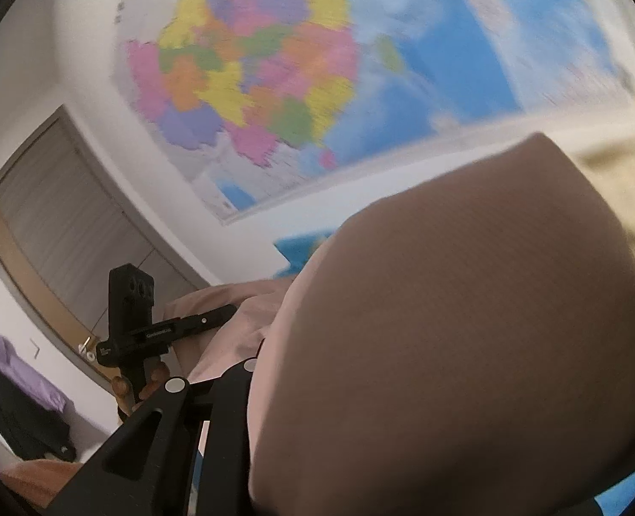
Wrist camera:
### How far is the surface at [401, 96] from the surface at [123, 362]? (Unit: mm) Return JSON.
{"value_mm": 385}

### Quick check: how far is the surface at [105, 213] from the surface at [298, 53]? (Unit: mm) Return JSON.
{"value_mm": 1423}

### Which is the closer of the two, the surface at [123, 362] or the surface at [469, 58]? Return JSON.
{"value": "surface at [469, 58]"}

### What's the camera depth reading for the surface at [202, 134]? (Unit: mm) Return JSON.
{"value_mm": 457}

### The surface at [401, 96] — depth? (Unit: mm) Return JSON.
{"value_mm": 223}

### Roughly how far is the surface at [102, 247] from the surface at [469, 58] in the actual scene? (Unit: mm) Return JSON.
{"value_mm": 1609}

